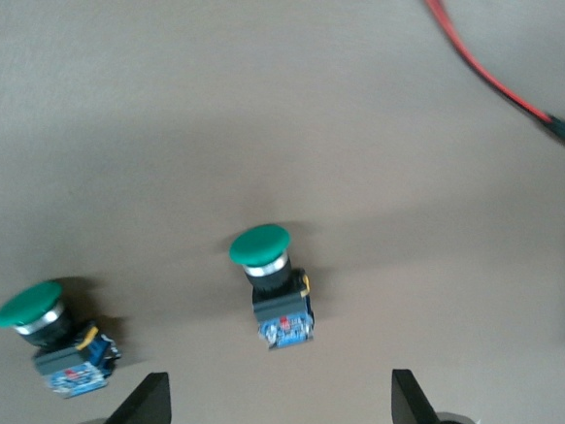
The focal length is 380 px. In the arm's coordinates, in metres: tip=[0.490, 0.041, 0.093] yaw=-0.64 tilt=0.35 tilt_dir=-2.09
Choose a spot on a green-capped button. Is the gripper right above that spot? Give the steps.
Green-capped button: pixel (261, 244)
Going straight down, the gripper lands at: (284, 282)
Offset right in the picture ≈ -0.012 m
Offset up in the picture ≈ 0.025 m
Picture right, in the arm's axes = (cos(yaw), sin(yaw)) = (cos(-0.64), sin(-0.64)) = (0.802, -0.597)
Picture up, in the arm's axes = (-sin(yaw), cos(yaw)) = (0.597, 0.802)
Move = offset right · picture right + offset up · picture up = -0.012 · (0.802, -0.597) + 0.025 · (0.597, 0.802) = (0.005, 0.027) m
New position = tip + move = (0.490, 0.041) + (0.005, 0.027) = (0.495, 0.068) m
Length of the move = √(0.005² + 0.027²) = 0.027 m
Lined up (within 0.02 m)? 0.027 ≥ 0.02, so no
